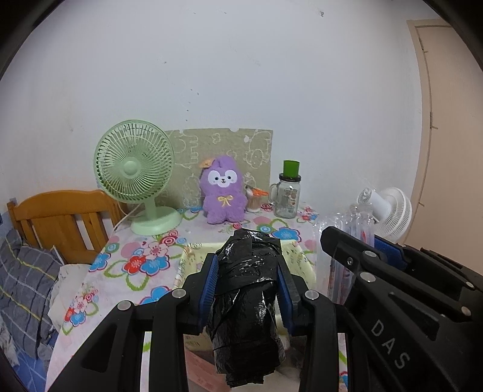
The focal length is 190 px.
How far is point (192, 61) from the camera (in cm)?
45.5
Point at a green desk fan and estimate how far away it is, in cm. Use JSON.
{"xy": [135, 155], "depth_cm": 36.2}
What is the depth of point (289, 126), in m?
0.62
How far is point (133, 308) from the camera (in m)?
0.06
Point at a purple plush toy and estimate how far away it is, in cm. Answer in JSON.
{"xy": [222, 181], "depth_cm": 56.1}
